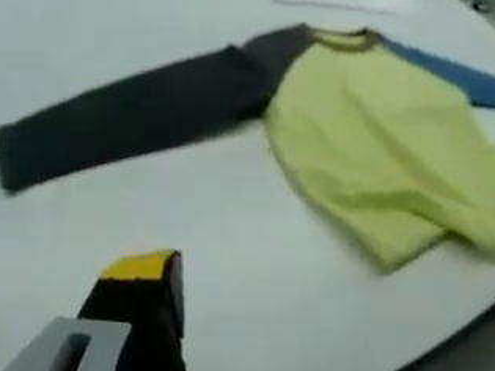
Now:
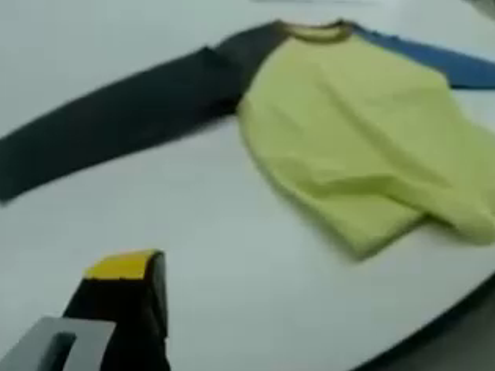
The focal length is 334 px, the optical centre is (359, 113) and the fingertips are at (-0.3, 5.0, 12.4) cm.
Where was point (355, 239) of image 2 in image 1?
[381, 253]
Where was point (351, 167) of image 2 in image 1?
[377, 181]
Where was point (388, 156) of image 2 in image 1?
[413, 171]
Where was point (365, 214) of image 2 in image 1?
[391, 229]
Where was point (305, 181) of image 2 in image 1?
[333, 192]
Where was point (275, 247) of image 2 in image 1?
[301, 257]
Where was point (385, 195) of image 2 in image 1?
[410, 211]
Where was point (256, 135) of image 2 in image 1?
[284, 143]
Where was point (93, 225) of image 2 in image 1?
[107, 222]
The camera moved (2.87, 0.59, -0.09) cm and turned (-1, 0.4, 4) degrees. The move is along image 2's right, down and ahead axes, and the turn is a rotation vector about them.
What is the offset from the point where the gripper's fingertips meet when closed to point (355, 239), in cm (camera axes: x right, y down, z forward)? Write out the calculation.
Match in image 1: (381, 253)
Lens distortion: too large to triangulate
Estimated depth ≈ 26.2 cm
Right of the camera ≈ -0.4 cm
Down from the camera ≈ 10.4 cm
Offset = (right, down, depth) - fingertips = (-0.4, 10.4, 26.2) - (-0.3, 5.0, 12.4) = (-0.1, 5.4, 13.8) cm
Is that point where the fingertips would close? no
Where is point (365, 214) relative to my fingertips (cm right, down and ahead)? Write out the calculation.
Match in image 1: (391, 229)
Lens distortion: too large to triangulate
Estimated depth ≈ 28.6 cm
Right of the camera ≈ 0.5 cm
Down from the camera ≈ 8.9 cm
Offset = (right, down, depth) - fingertips = (0.5, 8.9, 28.6) - (-0.3, 5.0, 12.4) = (0.8, 3.9, 16.2) cm
Is that point where the fingertips would close? no
